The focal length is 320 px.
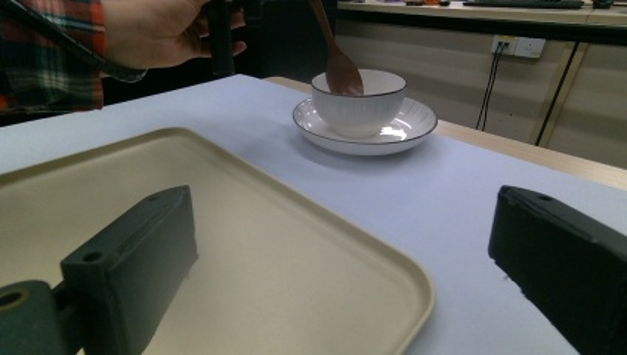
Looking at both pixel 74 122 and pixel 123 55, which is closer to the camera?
pixel 123 55

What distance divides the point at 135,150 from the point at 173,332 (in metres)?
0.27

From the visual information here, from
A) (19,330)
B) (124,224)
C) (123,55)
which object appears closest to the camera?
(19,330)

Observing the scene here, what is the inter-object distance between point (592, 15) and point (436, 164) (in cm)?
119.8

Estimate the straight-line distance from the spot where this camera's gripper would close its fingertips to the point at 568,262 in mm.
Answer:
65

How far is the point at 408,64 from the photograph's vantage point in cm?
154.6

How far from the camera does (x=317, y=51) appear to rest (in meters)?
1.33

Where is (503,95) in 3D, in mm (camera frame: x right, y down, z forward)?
(799, -343, 1340)

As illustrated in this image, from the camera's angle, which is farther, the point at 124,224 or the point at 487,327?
the point at 487,327

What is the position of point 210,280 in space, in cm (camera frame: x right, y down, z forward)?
(-7.1, 7.2, 22.4)

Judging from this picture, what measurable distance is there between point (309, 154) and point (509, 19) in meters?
0.91

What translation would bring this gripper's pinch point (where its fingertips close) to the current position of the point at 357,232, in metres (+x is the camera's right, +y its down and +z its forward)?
(0.025, 0.037, 0.138)

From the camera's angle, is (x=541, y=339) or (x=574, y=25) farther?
(x=574, y=25)

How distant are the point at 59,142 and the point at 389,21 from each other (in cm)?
122.8

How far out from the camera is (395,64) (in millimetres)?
1590

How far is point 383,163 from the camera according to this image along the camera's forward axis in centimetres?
36.5

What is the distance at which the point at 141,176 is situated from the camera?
33.7 cm

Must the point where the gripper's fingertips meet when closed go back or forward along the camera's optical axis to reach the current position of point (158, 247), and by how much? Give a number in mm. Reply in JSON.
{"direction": "back", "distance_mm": 42}

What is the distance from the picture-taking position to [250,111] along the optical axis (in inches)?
19.90

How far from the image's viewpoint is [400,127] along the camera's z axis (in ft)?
1.37

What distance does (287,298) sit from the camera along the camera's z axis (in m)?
0.21

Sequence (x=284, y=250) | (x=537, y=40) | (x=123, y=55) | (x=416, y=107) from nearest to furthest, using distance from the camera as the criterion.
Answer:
(x=284, y=250) → (x=123, y=55) → (x=416, y=107) → (x=537, y=40)

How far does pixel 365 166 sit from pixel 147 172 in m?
0.24

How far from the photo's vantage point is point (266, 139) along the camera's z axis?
1.379ft

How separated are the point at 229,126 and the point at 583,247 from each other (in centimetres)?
43.8

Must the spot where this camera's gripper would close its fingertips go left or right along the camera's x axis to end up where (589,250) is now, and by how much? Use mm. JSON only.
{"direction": "right", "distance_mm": 47}

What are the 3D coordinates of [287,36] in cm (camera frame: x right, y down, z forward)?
(-9.2, -51.0, 116.2)
